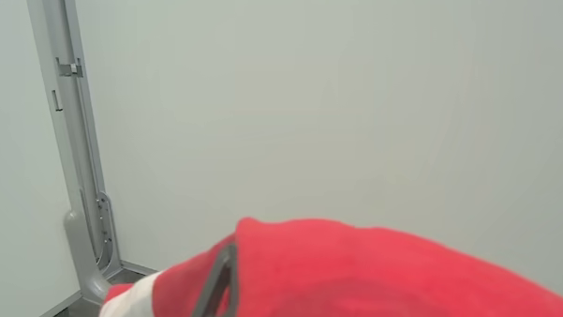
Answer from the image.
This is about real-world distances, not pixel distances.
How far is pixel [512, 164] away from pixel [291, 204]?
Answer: about 315 millimeters
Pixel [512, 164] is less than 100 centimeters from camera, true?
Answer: yes
